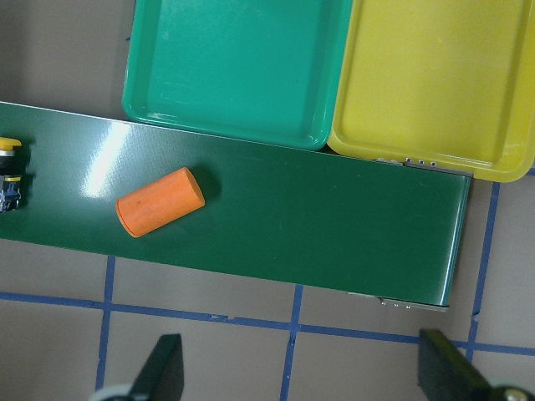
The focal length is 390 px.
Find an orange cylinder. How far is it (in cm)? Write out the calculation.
Position in the image: (171, 196)
Endpoints: (121, 221), (198, 183)
Apparent span = sqrt((198 - 121)**2 + (221 - 183)**2) = 86 px
Physical span ~ 8.8 cm
Distance from the camera = focal length * physical span / apparent span = 390 * 8.8 / 86 = 39.9 cm
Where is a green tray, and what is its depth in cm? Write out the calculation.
Position in the image: (246, 70)
Endpoints: (131, 43), (339, 76)
Apparent span = sqrt((339 - 131)**2 + (76 - 43)**2) = 211 px
Physical span ~ 24.9 cm
Distance from the camera = focal length * physical span / apparent span = 390 * 24.9 / 211 = 46.0 cm
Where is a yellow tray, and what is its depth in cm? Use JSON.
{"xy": [437, 87], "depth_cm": 49.1}
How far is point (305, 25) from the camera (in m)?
0.481
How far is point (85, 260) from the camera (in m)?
0.500
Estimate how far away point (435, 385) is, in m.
0.130
